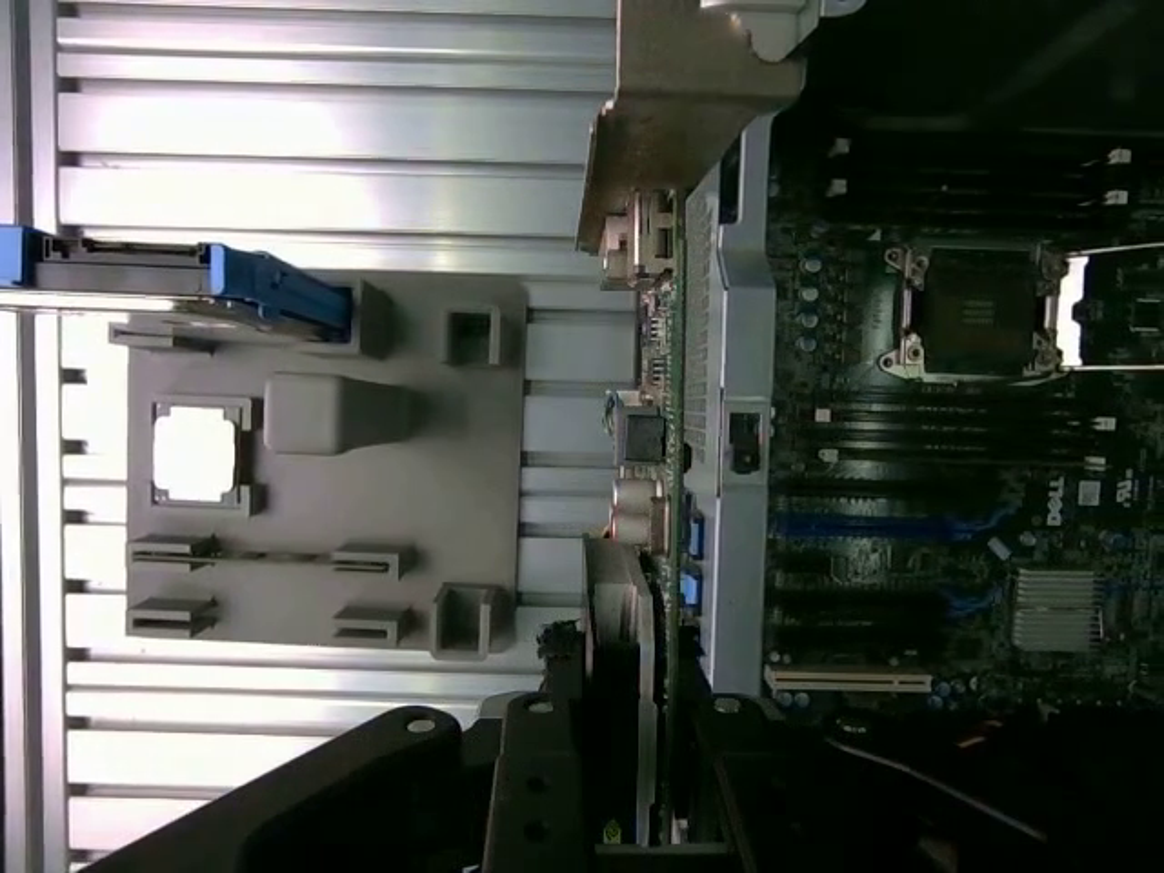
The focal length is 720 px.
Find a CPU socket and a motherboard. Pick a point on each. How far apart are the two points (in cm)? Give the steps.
CPU socket: at (975, 301), depth ≈ 37.6 cm
Motherboard: at (968, 464), depth ≈ 38.1 cm
Gap in the image plane ≈ 8.7 cm
Depth gap = 38.1 - 37.6 = 0.5 cm
Distance = sqrt(gap in the image plane^2 + depth gap^2) = sqrt(8.7^2 + 0.5^2) = 8.7 cm
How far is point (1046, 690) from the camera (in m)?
0.391
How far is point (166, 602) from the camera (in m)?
0.388
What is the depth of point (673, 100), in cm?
9.6
